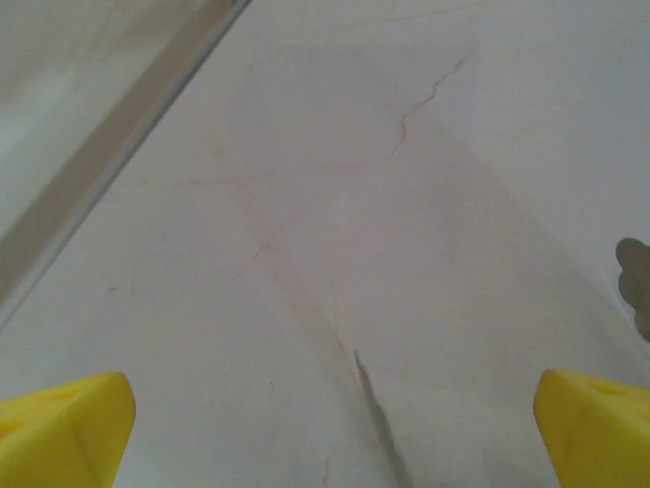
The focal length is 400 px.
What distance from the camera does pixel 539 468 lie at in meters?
0.131

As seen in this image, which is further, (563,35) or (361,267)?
(563,35)

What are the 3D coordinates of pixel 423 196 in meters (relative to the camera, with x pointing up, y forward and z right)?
(0.024, 0.205, 0.050)

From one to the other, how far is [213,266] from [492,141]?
0.535 feet

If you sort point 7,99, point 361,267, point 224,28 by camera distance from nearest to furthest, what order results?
point 361,267 → point 7,99 → point 224,28

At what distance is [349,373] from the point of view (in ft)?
0.536

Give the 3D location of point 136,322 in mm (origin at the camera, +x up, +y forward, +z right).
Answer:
(-40, 202, -96)

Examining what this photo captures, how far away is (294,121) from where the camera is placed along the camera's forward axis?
262 millimetres

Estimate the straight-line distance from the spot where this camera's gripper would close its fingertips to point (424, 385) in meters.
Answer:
0.074

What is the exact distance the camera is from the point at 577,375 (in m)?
0.085

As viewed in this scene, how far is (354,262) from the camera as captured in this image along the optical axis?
19.2 cm

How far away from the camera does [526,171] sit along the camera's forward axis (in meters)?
0.199

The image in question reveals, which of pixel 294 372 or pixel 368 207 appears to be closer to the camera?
pixel 294 372

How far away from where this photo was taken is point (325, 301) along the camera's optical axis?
0.184 metres

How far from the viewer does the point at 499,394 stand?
14.6 cm

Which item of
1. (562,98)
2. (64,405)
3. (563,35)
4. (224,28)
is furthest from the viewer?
(224,28)

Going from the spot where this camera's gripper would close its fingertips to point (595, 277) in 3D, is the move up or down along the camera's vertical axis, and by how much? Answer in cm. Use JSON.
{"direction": "up", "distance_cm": 2.1}

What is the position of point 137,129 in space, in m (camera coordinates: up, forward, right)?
(0.095, 0.332, -0.157)

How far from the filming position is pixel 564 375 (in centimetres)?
8.4

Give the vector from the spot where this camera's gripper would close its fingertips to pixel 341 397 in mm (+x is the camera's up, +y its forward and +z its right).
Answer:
(-26, 66, 5)

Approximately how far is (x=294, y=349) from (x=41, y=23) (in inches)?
12.39

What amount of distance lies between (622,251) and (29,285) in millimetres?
327

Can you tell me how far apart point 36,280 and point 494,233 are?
0.917 ft

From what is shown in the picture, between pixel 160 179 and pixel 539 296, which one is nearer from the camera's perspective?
pixel 539 296

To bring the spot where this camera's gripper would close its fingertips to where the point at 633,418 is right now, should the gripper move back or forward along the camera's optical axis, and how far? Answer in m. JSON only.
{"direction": "back", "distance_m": 0.026}

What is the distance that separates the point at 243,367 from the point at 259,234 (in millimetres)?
72

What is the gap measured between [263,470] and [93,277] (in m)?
0.148
